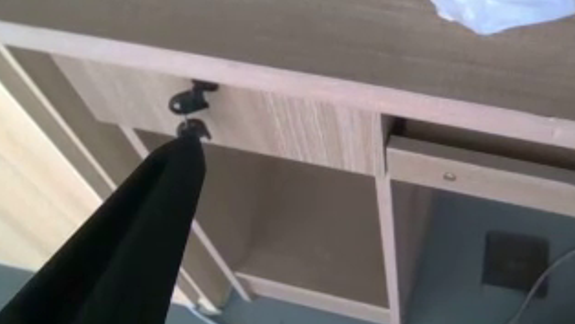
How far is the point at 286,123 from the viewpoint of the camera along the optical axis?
0.518 m

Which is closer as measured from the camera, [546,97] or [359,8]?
[546,97]

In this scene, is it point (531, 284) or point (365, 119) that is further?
point (531, 284)

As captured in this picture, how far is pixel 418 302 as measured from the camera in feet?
3.433

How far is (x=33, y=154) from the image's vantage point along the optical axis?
678 millimetres

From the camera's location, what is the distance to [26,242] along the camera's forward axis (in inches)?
38.46

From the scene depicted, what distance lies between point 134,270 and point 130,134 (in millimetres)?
592

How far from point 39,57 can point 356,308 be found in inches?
24.60

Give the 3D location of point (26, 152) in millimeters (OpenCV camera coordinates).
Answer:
(-272, -9, 678)

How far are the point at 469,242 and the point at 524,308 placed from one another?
0.155 m

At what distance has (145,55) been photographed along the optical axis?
474 mm

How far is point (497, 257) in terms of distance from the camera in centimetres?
106.0

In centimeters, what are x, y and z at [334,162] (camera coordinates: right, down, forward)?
(4.4, 0.1, 54.7)

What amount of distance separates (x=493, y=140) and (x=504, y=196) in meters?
0.066

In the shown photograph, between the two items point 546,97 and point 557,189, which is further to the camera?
point 557,189

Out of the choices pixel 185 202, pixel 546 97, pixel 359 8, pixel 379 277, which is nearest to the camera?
pixel 185 202

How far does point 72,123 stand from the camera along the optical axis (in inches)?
25.26

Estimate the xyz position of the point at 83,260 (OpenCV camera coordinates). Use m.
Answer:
(-0.030, 0.015, 0.095)

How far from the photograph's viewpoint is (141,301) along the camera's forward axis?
10.1 cm

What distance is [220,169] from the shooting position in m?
0.873

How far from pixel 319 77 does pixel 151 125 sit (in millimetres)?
233

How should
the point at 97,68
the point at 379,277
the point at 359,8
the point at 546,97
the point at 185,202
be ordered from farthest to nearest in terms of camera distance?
the point at 379,277 > the point at 97,68 > the point at 359,8 > the point at 546,97 > the point at 185,202

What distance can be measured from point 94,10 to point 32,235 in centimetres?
53.8
